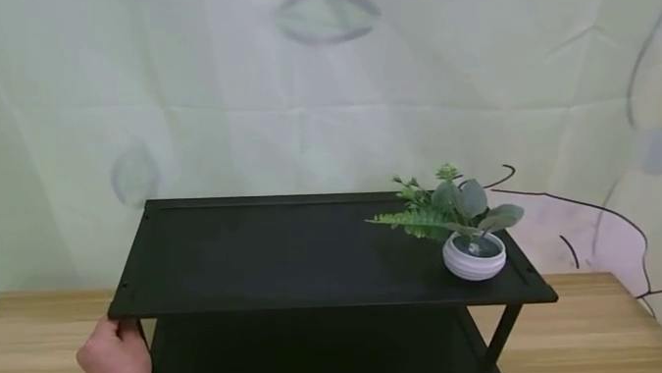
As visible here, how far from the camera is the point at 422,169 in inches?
26.47

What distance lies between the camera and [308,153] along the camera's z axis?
634 mm

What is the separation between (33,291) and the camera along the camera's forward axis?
2.227 feet

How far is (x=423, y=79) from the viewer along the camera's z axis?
1.986 ft

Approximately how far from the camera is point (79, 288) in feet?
2.282

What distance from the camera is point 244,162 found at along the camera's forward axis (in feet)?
2.054

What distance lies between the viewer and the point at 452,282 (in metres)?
0.555

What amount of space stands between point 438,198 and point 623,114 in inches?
12.87

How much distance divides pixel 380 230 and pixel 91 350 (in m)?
0.368

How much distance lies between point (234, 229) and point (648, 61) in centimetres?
56.1

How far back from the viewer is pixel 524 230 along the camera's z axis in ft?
2.537

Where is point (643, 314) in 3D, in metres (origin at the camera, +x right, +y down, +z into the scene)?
(0.447, 0.207, 0.758)

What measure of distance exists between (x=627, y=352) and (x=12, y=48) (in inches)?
34.45

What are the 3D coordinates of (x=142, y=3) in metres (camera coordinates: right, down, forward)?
(-0.200, -0.217, 0.495)

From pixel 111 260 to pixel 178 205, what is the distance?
6.58 inches

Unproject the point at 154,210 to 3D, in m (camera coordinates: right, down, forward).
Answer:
(-0.234, 0.035, 0.610)

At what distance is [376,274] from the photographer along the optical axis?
0.565 m

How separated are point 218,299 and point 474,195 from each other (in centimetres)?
31.0
